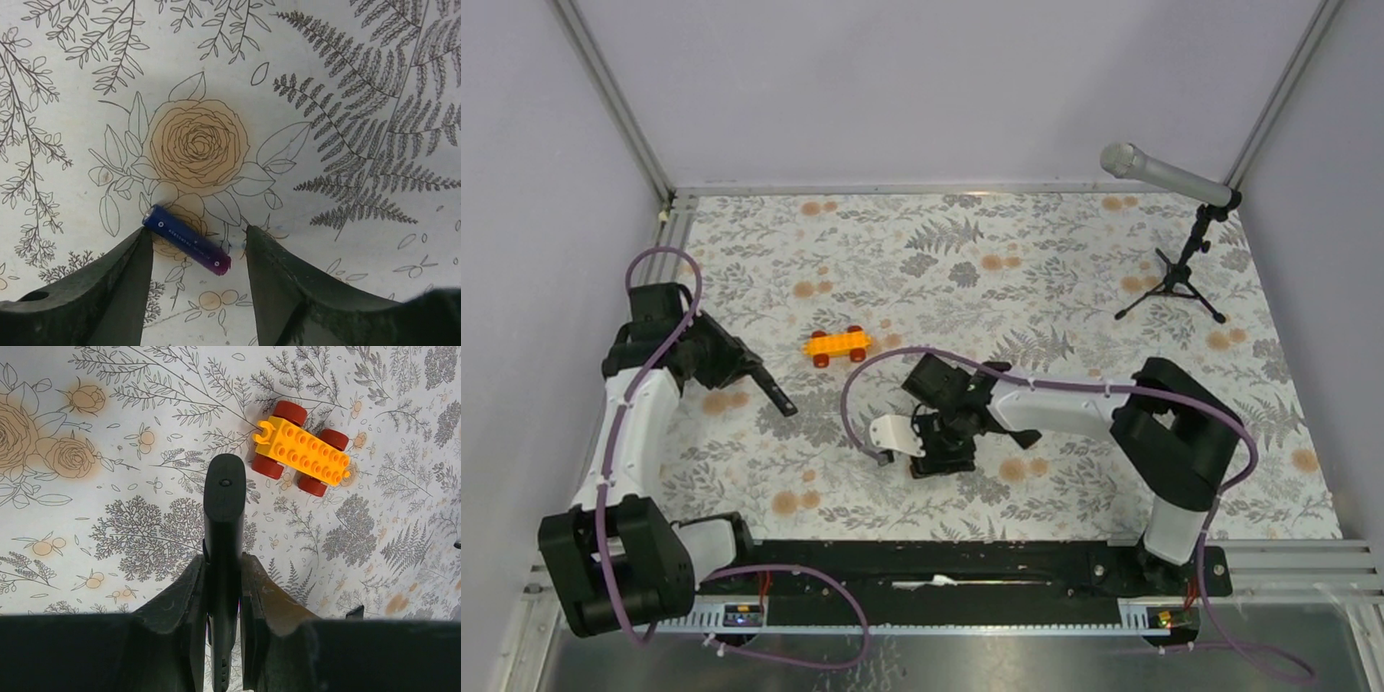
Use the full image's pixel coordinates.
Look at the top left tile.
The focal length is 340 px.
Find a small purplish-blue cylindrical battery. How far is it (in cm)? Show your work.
Pixel: (188, 239)
Edge pixels: (149, 214), (229, 268)
Size in the image = √((229 − 149)² + (268 − 214)²) = 97 px
Physical size ≈ 4.4 cm
Depth = focal length × physical size ÷ size in the image = 340 × 4.4 ÷ 97 = 15.4 cm
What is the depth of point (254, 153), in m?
0.14
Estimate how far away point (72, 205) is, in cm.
14.4
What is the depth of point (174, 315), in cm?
17.2
